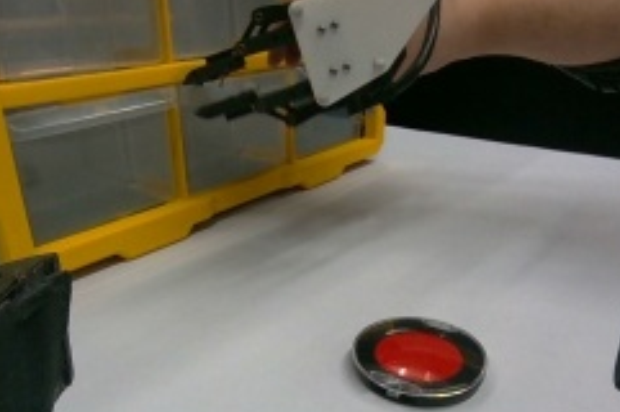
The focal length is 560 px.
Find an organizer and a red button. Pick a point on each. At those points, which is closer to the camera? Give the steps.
Organizer: pixel (75, 29), depth ≈ 32.0 cm
Red button: pixel (418, 356), depth ≈ 25.7 cm
Depths: 25.7 < 32.0
Answer: red button
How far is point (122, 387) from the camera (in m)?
0.253
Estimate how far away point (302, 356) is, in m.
0.273
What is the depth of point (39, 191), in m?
0.330
